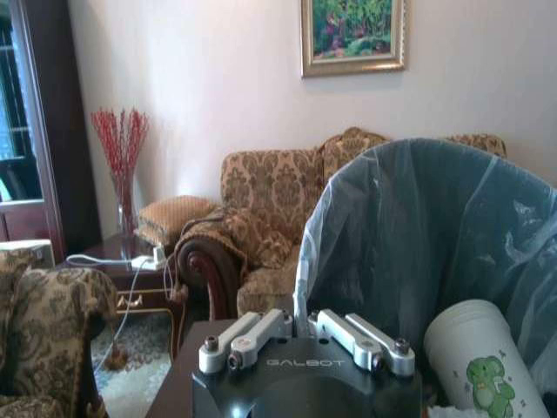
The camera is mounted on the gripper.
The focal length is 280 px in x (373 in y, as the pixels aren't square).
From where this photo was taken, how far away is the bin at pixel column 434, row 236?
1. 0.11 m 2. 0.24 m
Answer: 2
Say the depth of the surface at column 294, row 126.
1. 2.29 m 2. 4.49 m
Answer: 1
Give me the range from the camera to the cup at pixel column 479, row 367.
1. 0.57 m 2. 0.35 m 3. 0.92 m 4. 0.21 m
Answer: 4
